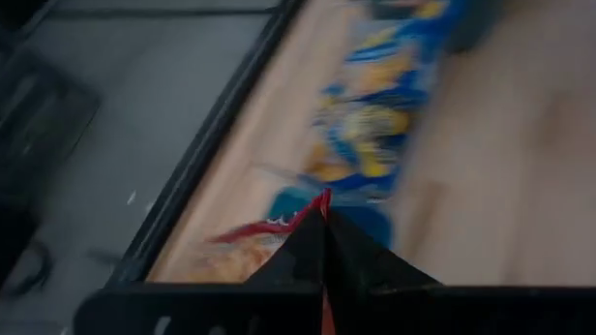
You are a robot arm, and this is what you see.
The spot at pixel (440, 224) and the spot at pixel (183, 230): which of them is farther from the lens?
The spot at pixel (183, 230), by depth.

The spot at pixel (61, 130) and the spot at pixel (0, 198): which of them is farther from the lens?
The spot at pixel (61, 130), by depth.

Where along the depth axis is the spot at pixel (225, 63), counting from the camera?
2.00 m or so.

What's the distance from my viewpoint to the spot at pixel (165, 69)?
2.20 m or so.

